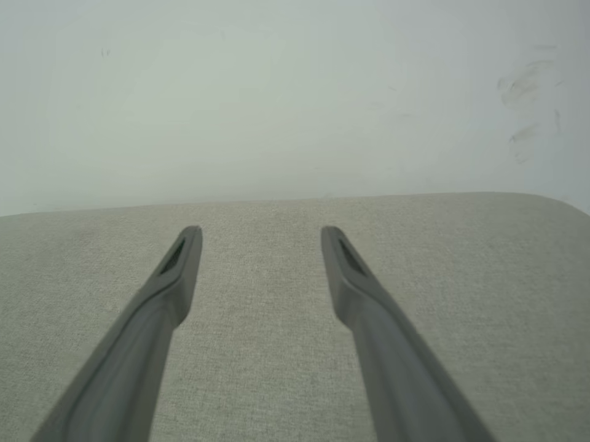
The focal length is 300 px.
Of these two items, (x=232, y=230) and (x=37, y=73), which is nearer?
(x=232, y=230)

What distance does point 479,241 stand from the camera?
0.355 meters

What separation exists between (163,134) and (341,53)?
0.379 m

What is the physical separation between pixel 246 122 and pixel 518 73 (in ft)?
1.548

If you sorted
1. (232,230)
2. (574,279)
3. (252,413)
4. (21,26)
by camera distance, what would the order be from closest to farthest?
(252,413), (574,279), (232,230), (21,26)

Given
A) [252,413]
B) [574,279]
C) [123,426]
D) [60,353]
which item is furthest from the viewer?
[574,279]

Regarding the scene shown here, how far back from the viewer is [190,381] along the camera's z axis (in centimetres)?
22.4

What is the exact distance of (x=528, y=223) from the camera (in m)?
0.389

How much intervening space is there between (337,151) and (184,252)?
1.813 feet

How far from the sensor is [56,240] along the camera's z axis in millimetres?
411

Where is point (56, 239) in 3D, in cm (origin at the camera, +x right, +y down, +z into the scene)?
(-36.7, 2.8, 41.8)

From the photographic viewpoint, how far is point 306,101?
56.1 centimetres

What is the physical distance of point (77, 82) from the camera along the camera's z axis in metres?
0.555

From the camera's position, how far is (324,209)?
1.437 ft

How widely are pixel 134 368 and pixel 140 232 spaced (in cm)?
40.3

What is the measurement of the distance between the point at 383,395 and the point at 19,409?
11.82 inches

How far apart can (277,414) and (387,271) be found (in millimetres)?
174

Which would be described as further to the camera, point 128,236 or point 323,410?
point 128,236

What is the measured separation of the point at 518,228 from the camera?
0.379 m

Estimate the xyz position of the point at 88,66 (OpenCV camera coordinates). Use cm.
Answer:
(-40.7, -30.8, 53.9)

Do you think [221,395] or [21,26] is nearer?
[221,395]

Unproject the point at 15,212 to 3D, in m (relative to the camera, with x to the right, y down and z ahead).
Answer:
(-0.794, -0.025, 0.747)

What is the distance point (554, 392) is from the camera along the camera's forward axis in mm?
216
